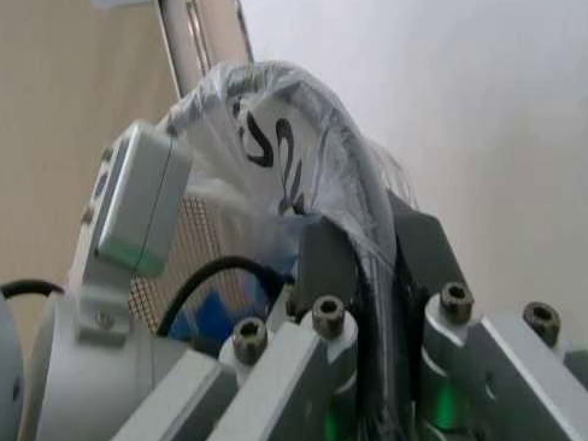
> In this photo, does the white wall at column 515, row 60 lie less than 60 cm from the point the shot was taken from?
Yes
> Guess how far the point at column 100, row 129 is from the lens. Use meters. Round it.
I'd say 1.96 m.
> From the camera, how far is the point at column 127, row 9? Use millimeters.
I'd estimate 2058 mm.
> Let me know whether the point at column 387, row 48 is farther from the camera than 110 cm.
No
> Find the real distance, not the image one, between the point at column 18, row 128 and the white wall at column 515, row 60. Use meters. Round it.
About 2.02 m, straight-line.
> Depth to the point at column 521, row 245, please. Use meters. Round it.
About 0.49 m.
